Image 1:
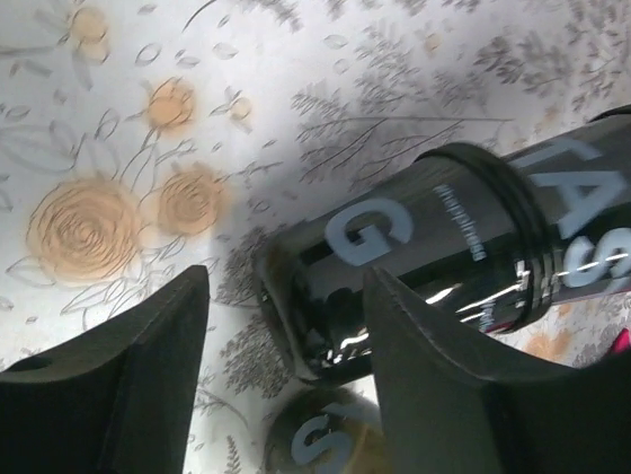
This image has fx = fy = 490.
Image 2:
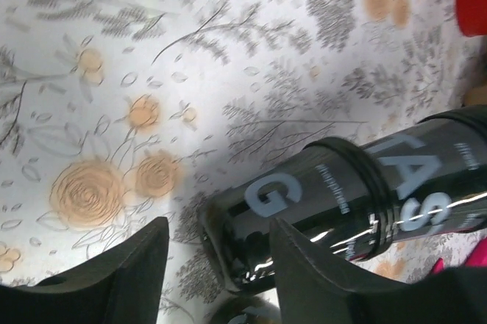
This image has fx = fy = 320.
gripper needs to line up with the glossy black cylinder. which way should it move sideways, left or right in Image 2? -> Right.
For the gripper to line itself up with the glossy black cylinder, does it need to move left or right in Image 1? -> Right.
